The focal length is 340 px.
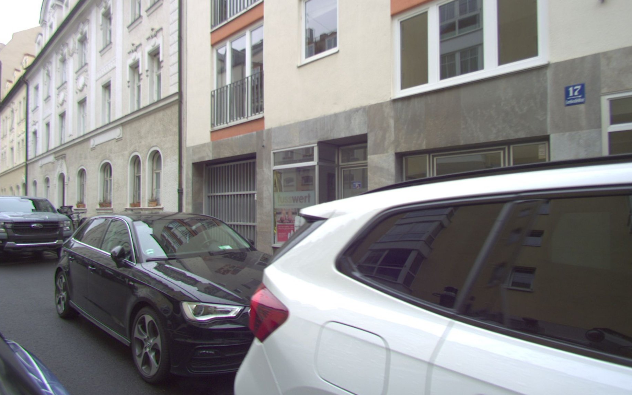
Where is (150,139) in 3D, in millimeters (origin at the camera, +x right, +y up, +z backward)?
(-5820, 1975, -11905)

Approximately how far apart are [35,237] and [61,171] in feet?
41.5

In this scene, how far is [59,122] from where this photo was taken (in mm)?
19891

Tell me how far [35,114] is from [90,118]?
39.9ft

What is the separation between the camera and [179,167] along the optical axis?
408 inches

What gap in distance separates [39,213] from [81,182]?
29.6ft

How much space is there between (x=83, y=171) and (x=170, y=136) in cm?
963

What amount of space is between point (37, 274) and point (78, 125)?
42.8 ft

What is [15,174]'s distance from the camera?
28.3 m

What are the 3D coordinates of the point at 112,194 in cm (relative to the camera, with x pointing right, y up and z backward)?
(-848, 14, -1409)

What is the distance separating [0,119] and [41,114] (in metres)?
18.2

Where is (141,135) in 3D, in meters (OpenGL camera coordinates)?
(-6.37, 2.18, -12.37)

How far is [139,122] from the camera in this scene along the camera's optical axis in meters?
12.6

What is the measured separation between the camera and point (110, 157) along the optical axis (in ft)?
47.0

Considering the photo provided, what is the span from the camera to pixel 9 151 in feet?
99.2

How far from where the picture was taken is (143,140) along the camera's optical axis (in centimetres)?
1222

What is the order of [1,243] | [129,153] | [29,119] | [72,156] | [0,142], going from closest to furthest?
[1,243] < [129,153] < [72,156] < [29,119] < [0,142]

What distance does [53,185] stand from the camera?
800 inches

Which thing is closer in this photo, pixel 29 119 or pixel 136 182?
pixel 136 182

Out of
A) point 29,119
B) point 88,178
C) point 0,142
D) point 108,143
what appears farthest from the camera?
point 0,142

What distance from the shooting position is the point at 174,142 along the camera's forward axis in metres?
10.8

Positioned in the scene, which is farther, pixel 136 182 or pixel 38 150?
pixel 38 150

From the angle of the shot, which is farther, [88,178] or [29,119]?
[29,119]
